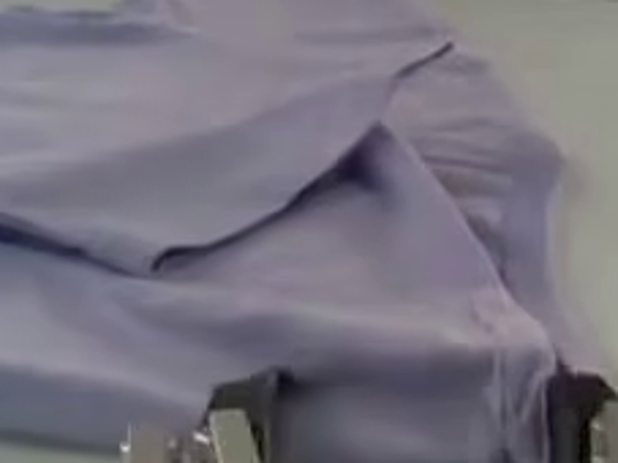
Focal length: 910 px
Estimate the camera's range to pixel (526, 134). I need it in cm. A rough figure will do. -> 37 centimeters.
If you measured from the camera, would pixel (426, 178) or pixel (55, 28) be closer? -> Pixel (426, 178).
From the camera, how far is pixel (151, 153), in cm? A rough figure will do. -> 34 centimeters.
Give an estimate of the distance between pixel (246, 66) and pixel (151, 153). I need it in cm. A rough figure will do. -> 11 centimeters.
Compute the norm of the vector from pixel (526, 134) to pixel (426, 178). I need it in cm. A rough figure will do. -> 7 centimeters.
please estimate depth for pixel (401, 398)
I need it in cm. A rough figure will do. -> 26 centimeters.
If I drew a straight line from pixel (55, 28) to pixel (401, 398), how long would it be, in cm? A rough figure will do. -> 29 centimeters.
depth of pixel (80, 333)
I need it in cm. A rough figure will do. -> 27 centimeters.
